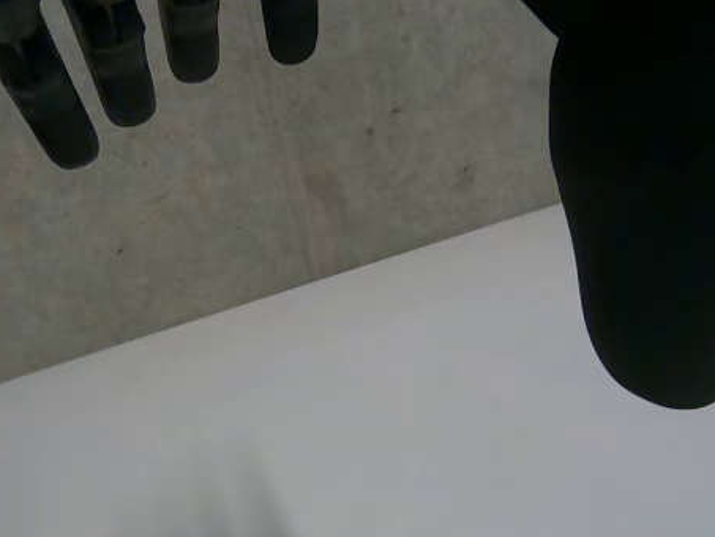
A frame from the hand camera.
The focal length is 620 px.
How far is point x=428, y=29 from me, looking through this camera?
Options: 38.1 cm | 19.9 cm | 139.6 cm | 72.9 cm
72.9 cm
Determine whether point x=198, y=93 is located at a distance greater than 100 cm from the camera.
Options: Yes | No
No
If I'm looking through this camera, how far away is point x=79, y=348?
Options: 112.9 cm | 65.7 cm
65.7 cm
how far is point x=79, y=348 from point x=428, y=29 in real life
Options: 20.8 cm | 13.0 cm | 53.2 cm | 33.3 cm
53.2 cm
I'd like to know the distance between point x=359, y=504 and point x=198, y=93.
Options: 47.9 cm | 22.6 cm
47.9 cm
Which would the camera see as farther away: point x=527, y=304 or point x=359, y=504?
Options: point x=527, y=304 | point x=359, y=504
point x=527, y=304
Please report the distance between the lens and point x=357, y=215.
Options: 74.6 cm | 392.9 cm | 225.8 cm | 129.8 cm
74.6 cm
